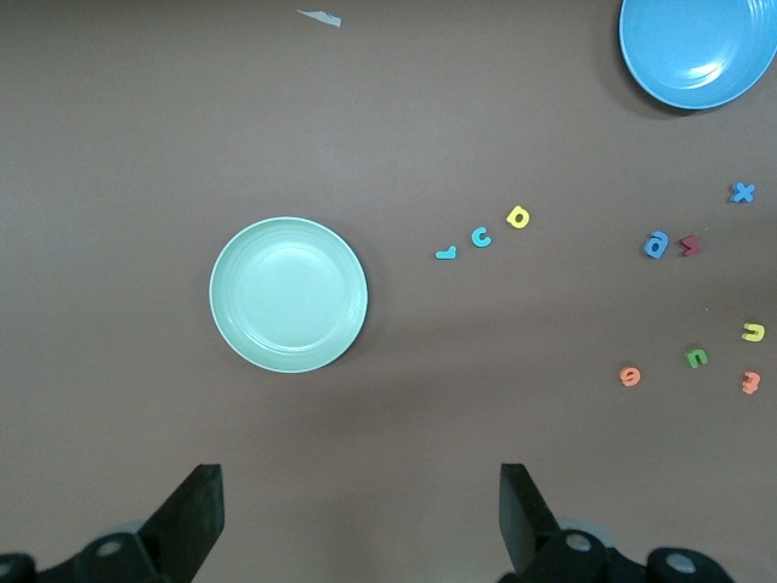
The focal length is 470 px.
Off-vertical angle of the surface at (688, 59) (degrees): 90°
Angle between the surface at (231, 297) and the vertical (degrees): 69°
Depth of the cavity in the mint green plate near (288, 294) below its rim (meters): 0.017 meters
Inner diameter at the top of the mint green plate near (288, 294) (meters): 0.184 meters
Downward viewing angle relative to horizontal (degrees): 83°
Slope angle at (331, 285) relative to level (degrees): 3°
